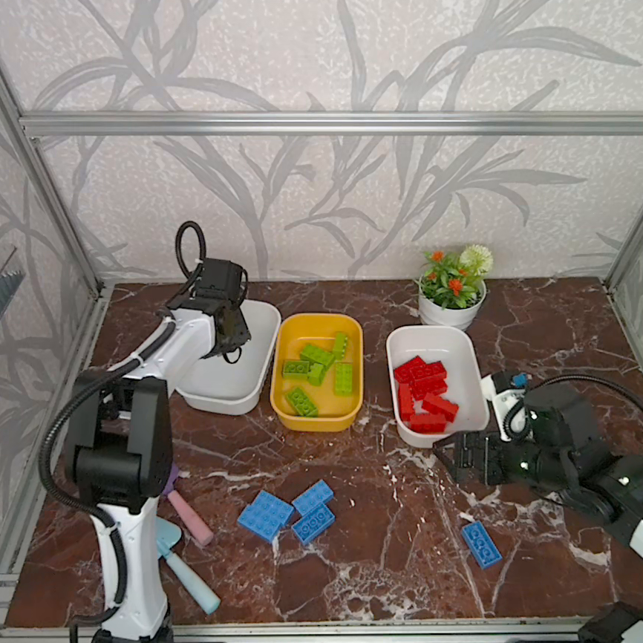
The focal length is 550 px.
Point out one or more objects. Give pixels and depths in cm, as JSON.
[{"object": "green lego brick", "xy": [324, 356], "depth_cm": 108.2}, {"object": "green lego brick", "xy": [344, 384], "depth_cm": 103.3}, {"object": "blue lego brick", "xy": [483, 549], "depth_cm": 84.3}, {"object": "green lego brick", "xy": [304, 405], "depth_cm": 100.2}, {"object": "yellow rectangular bin", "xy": [336, 412], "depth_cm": 102.0}, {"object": "potted artificial flower plant", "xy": [451, 289], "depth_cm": 101.5}]
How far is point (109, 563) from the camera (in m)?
0.600
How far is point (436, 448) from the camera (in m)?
0.747
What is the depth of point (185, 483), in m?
0.932
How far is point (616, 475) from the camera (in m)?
0.555
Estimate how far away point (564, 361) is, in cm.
109.7
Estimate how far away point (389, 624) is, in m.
0.816
